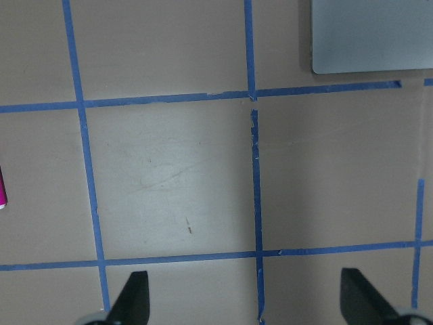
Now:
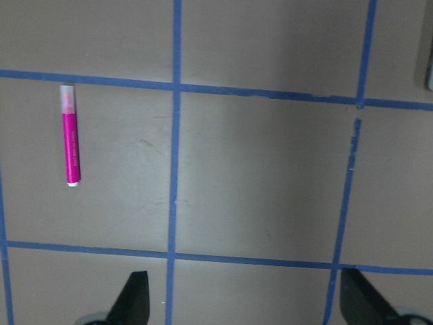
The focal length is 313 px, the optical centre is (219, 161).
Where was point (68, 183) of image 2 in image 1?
out of view
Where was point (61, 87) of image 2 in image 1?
out of view
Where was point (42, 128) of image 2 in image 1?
out of view
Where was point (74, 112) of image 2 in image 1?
out of view
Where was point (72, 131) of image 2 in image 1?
out of view
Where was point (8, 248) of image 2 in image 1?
out of view
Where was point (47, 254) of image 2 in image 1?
out of view
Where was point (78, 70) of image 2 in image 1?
out of view
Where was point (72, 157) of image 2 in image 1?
out of view
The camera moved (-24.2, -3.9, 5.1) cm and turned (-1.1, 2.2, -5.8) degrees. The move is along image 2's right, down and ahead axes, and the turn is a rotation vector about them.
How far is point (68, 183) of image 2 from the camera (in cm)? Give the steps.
In image 1: out of view, so can't triangulate
Depth by eye ≈ 39.0 cm
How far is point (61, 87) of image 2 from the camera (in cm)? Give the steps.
In image 1: out of view, so can't triangulate
Depth by eye ≈ 36.9 cm
